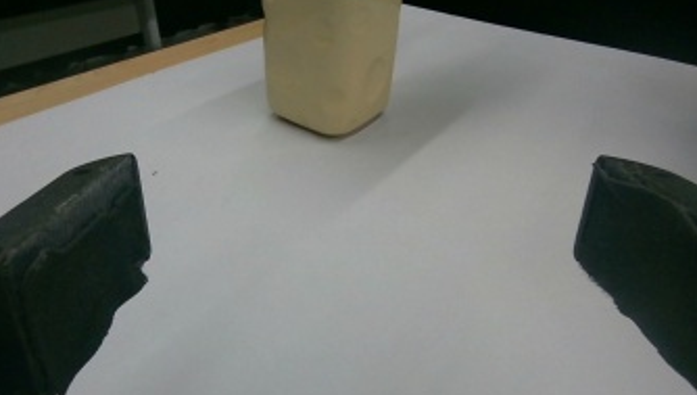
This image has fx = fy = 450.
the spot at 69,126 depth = 34 centimetres
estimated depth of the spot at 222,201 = 28 centimetres
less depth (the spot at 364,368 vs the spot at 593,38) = the spot at 364,368
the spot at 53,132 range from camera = 33 centimetres
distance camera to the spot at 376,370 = 20 centimetres
